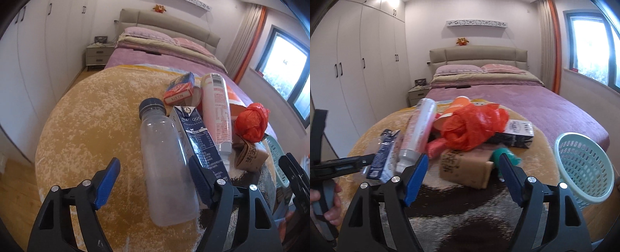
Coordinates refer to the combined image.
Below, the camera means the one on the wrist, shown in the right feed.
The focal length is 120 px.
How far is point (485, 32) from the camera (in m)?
1.78
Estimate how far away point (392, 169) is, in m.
0.17
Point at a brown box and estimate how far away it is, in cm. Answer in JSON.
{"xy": [467, 166], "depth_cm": 17.3}
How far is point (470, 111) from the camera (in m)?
0.20
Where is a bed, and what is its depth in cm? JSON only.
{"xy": [504, 92], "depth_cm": 121.0}
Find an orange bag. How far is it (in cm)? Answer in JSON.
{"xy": [472, 128], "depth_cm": 19.0}
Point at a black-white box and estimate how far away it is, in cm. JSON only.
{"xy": [515, 132], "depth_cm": 23.2}
